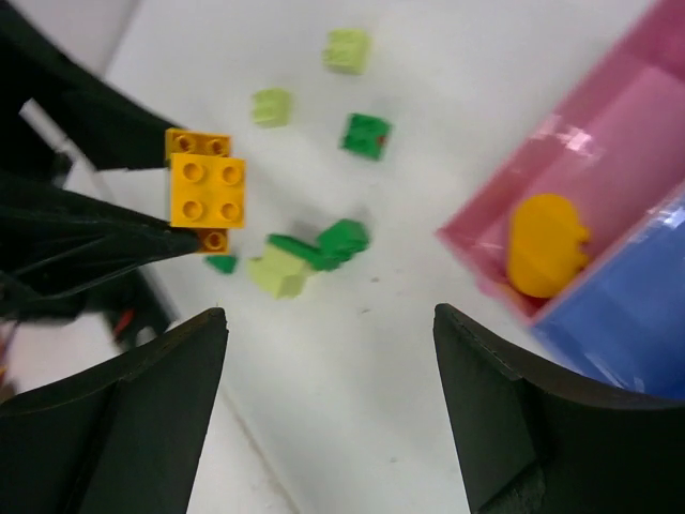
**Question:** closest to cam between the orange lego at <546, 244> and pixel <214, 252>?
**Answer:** pixel <214, 252>

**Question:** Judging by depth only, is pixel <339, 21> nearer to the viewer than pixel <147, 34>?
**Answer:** Yes

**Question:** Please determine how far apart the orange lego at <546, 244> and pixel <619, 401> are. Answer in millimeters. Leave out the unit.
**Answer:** 204

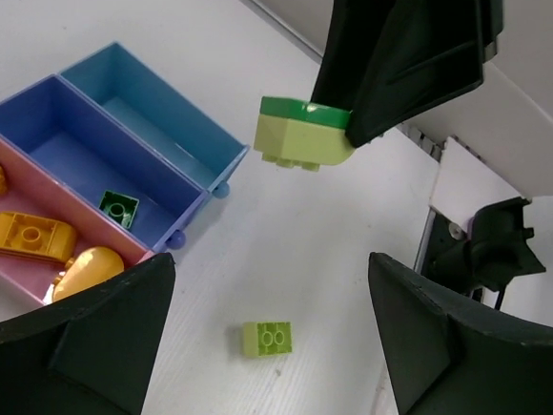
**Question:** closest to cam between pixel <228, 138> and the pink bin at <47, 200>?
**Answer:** pink bin at <47, 200>

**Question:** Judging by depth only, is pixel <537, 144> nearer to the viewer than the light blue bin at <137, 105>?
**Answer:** No

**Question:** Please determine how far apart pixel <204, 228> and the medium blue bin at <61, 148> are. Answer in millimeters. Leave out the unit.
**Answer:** 159

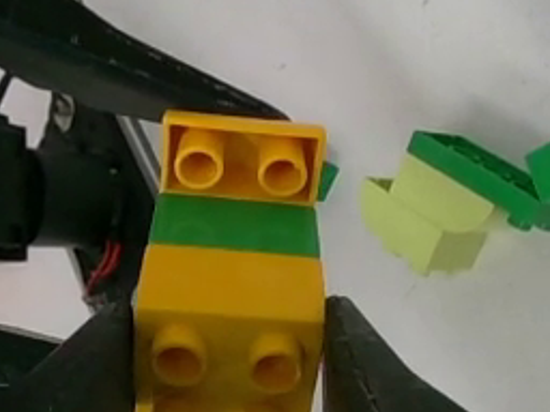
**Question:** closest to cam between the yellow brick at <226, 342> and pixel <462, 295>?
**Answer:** yellow brick at <226, 342>

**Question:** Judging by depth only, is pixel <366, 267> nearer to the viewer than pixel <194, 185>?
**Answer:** No

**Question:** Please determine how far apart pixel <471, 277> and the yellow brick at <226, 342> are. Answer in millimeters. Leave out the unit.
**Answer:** 237

